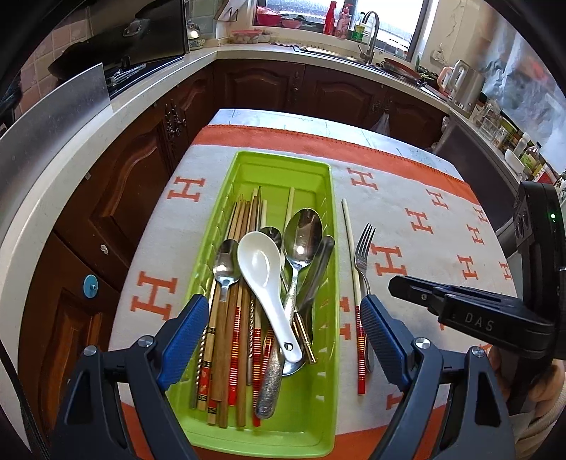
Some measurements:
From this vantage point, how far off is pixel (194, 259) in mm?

That's 215 mm.

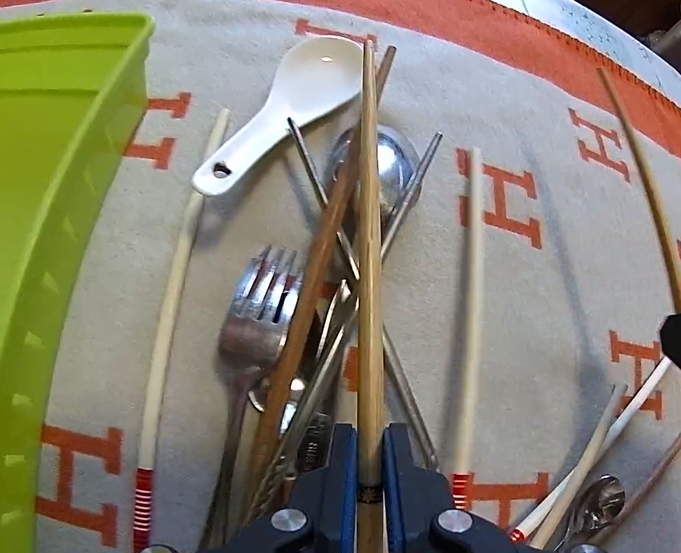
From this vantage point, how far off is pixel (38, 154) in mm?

That's 157 mm.

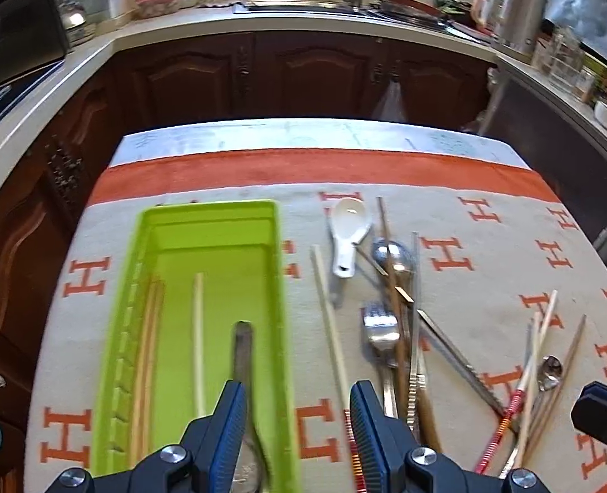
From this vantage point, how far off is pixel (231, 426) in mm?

That's 88 mm.

